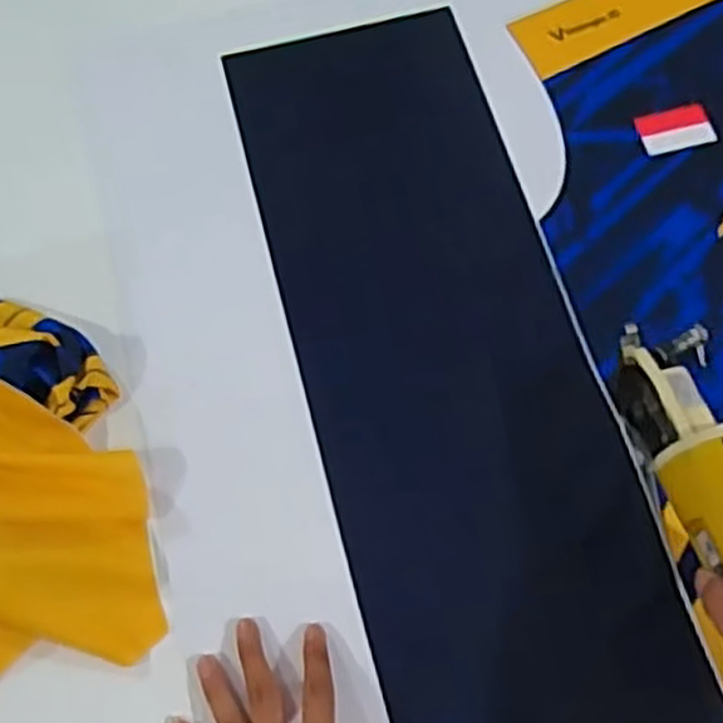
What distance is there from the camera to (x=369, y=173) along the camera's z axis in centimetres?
70.0

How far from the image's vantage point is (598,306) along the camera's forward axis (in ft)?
2.125

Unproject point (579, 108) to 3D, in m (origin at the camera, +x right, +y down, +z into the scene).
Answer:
(0.171, -0.200, 0.721)

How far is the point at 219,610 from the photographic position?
569 mm

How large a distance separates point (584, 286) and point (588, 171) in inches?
4.03

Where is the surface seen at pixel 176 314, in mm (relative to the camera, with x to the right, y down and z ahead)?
(-136, -34, 646)

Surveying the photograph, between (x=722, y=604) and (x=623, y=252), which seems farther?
(x=623, y=252)

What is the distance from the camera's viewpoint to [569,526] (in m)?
0.598

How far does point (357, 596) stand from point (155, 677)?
0.137 meters

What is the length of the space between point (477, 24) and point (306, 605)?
19.20 inches

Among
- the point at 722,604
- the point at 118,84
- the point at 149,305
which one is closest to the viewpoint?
the point at 722,604

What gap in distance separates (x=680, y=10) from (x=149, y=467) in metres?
0.569

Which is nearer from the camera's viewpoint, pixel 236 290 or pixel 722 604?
pixel 722 604

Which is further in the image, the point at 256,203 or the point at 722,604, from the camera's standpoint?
the point at 256,203

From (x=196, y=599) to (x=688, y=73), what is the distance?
21.92 inches

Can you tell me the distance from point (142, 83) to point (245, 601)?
1.399 feet

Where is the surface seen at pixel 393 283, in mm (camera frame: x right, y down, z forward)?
(23, -58, 662)

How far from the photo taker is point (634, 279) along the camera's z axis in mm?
653

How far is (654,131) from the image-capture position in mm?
710

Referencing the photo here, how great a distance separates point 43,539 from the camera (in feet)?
1.821

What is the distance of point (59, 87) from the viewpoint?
0.724 m

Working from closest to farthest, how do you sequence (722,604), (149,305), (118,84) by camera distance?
1. (722,604)
2. (149,305)
3. (118,84)

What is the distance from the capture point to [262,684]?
532mm
